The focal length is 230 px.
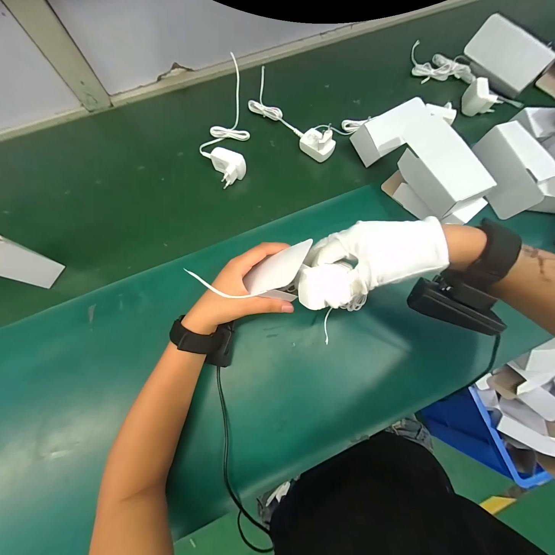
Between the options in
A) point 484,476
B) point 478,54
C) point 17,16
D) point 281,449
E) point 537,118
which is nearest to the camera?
point 281,449

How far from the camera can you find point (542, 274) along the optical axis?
0.184m

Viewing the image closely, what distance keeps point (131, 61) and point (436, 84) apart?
66.5cm

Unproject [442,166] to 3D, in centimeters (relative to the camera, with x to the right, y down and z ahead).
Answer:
(27.6, -18.5, 39.0)

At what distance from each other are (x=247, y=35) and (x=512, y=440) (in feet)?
3.819

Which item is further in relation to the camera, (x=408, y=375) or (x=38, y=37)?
(x=38, y=37)

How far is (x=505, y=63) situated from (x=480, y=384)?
30.05 inches

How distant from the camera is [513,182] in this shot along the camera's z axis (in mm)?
380

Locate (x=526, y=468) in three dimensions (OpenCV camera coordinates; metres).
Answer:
(0.644, 0.492, 0.605)

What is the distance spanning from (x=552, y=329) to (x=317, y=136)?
422 millimetres

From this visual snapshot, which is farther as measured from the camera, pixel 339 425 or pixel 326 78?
pixel 326 78

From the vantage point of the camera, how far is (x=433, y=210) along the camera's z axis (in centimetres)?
36.0

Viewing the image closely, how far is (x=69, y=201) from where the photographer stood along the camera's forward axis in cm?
45.8

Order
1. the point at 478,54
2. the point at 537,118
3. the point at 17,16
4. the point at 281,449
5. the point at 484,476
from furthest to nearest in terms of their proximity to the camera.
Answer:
the point at 484,476, the point at 478,54, the point at 537,118, the point at 17,16, the point at 281,449

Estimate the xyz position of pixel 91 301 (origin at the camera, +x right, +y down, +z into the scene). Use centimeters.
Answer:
(-28.8, 3.8, 36.3)

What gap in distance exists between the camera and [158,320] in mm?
365

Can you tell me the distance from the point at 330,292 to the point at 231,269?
0.394 feet

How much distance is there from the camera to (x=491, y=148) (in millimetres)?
397

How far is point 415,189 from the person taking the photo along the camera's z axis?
0.377m

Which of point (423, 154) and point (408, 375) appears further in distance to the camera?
point (423, 154)

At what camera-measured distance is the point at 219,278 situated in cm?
28.0

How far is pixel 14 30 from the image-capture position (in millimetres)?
373

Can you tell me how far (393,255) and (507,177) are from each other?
1.196 feet
